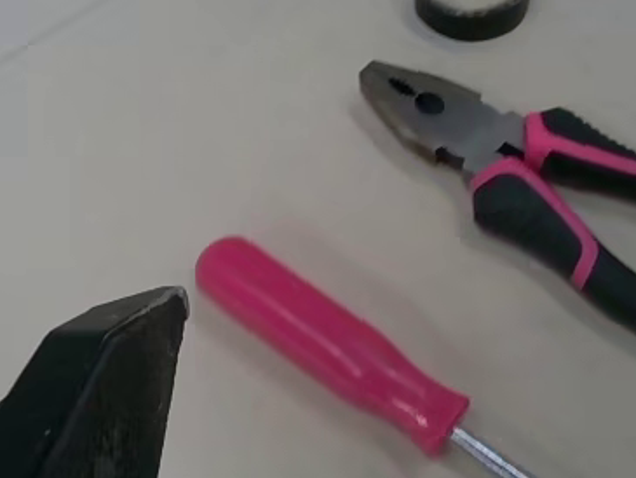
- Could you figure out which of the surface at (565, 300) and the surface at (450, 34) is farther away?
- The surface at (450, 34).
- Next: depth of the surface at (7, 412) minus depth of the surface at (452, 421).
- About -4.0 inches.
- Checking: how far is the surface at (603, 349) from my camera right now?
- About 7.1 inches.
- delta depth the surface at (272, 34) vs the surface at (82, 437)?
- About 7.3 inches.
